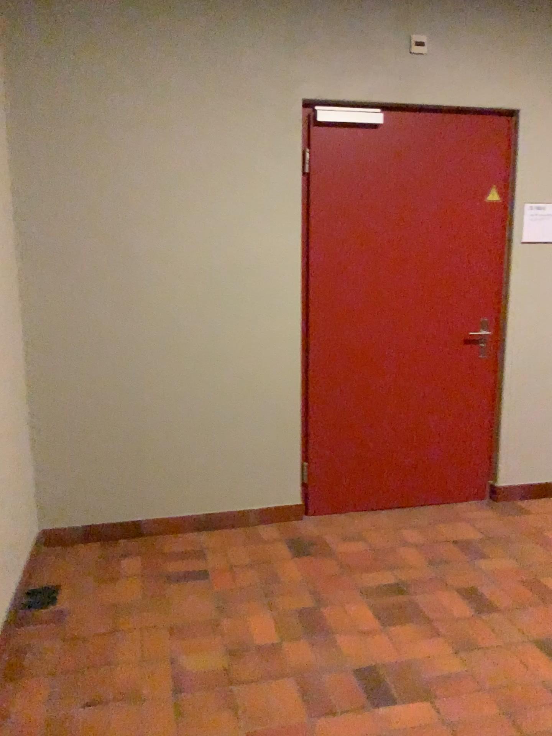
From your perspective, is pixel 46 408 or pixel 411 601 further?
pixel 46 408

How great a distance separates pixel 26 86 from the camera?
2.70 m

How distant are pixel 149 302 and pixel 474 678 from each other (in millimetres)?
2096

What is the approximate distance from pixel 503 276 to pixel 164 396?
6.55 feet

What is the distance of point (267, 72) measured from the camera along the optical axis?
2930 millimetres

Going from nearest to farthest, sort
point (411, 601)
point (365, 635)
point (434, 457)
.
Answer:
1. point (365, 635)
2. point (411, 601)
3. point (434, 457)

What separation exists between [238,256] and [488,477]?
198cm

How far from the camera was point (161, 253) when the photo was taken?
296cm

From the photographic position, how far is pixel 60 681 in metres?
2.06

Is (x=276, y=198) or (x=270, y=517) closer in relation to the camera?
(x=276, y=198)

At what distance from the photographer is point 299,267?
3.14m

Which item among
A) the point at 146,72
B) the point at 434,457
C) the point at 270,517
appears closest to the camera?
the point at 146,72

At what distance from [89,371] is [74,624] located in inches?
45.6

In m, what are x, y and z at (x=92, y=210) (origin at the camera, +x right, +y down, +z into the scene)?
(-0.86, -0.70, 2.86)

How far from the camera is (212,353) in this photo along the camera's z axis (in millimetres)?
3107

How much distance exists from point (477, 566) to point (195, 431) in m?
1.51

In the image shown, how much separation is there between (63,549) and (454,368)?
7.49 ft

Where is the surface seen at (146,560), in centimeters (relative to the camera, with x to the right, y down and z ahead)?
(-60, 94, 286)

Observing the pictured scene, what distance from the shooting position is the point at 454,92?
3.16 metres

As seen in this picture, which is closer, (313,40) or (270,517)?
(313,40)

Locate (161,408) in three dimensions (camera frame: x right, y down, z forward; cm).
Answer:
(-58, 25, 310)

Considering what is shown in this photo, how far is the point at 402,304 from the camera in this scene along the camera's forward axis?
333cm

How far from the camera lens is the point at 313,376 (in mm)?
3285
